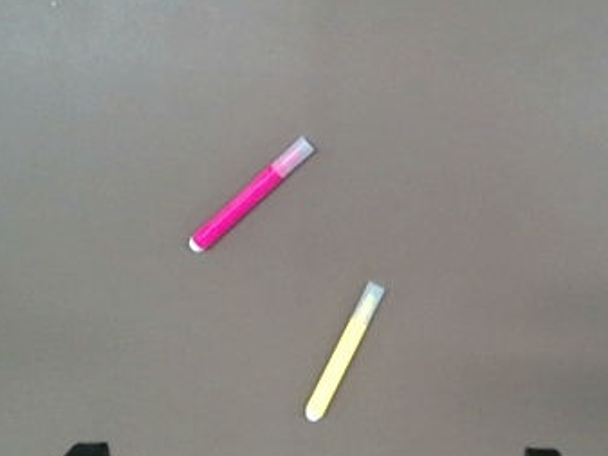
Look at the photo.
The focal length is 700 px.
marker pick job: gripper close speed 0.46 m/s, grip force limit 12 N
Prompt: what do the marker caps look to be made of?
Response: clear plastic, looks like

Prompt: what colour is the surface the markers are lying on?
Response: It's a greyish brown.

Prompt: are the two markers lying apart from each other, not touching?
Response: Yes, there's a clear gap between them.

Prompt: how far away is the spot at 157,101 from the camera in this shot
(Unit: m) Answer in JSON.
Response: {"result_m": 0.596}

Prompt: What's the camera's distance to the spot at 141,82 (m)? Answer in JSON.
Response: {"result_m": 0.595}

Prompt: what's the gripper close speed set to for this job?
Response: 0.46 m/s

